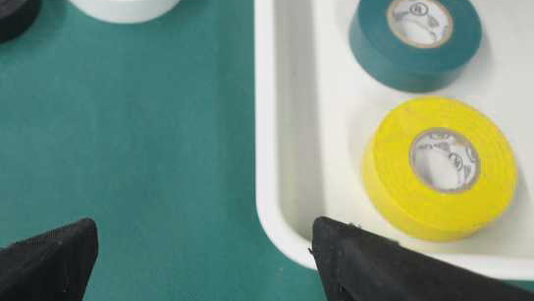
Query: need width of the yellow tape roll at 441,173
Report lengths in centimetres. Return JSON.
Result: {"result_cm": 7.1}
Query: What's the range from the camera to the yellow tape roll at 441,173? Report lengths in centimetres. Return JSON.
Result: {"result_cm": 32.8}
